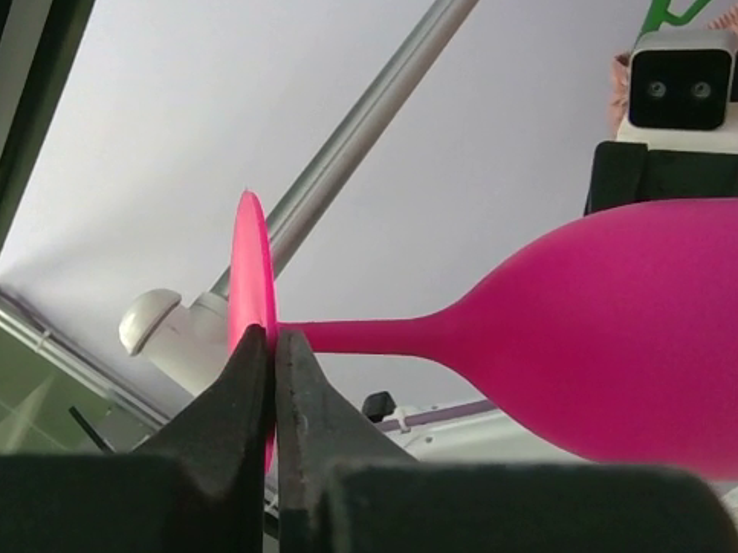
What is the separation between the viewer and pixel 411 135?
0.731 metres

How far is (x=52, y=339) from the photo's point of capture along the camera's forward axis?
3.121ft

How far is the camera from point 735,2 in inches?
20.23

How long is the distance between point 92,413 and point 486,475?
104.6 centimetres

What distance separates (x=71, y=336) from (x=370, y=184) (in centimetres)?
53.6

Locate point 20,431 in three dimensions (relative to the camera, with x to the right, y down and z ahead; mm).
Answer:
(-1752, 785, 3142)

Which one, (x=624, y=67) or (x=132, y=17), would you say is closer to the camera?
(x=624, y=67)

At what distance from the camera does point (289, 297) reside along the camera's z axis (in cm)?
84.7

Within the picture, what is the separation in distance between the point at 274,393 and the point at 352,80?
2.181 ft

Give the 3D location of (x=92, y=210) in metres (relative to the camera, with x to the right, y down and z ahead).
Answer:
(-0.384, -0.092, 0.872)

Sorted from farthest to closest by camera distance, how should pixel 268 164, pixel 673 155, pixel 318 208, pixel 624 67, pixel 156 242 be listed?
pixel 156 242, pixel 268 164, pixel 624 67, pixel 673 155, pixel 318 208

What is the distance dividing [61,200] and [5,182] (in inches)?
79.92

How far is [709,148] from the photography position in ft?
1.090

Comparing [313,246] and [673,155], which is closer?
[673,155]

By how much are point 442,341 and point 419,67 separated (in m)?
0.226

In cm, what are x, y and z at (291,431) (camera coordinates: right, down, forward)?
(-1.0, 2.0, 8.6)

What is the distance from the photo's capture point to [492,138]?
0.714 meters

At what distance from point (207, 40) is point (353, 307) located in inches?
14.43

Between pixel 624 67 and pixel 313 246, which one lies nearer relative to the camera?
pixel 624 67

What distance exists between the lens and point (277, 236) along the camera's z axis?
0.956ft

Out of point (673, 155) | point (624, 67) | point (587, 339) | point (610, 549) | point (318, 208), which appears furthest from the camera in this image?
point (624, 67)

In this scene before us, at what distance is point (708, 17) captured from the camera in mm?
523

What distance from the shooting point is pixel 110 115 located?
80.8 centimetres
